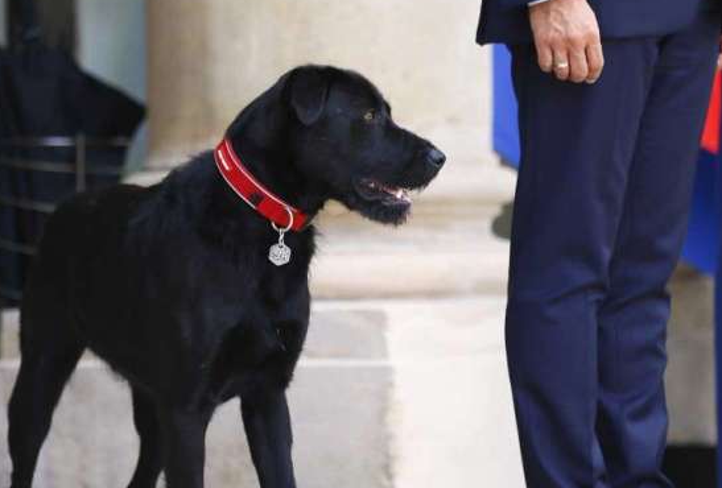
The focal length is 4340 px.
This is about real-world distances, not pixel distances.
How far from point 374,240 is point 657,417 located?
3660mm

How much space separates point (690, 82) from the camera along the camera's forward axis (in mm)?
7854

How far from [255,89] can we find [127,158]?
2.41 metres

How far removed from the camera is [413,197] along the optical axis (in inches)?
442

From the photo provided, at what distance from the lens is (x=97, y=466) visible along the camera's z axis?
38.1 ft

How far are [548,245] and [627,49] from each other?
371 mm

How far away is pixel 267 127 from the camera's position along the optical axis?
7860mm

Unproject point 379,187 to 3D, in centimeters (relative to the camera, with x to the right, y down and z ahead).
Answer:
(3, -10, 790)

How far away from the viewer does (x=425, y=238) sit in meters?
11.7

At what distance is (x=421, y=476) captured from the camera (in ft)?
35.6

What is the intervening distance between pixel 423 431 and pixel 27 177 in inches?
117

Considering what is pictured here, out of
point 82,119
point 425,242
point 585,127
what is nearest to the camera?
point 585,127

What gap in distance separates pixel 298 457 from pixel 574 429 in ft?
11.1

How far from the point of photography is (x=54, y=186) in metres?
13.5

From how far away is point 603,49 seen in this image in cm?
757

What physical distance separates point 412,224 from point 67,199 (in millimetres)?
2879

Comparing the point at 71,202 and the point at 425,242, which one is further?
the point at 425,242

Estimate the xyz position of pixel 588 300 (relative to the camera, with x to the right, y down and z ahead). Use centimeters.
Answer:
(40, 10, 763)

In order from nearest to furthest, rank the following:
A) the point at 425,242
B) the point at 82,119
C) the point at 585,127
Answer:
the point at 585,127 → the point at 425,242 → the point at 82,119

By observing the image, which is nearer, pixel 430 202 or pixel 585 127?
pixel 585 127

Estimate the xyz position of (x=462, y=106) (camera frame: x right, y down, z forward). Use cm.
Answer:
(27, -37, 1172)

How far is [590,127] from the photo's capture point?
754 centimetres

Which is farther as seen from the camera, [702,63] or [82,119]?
[82,119]
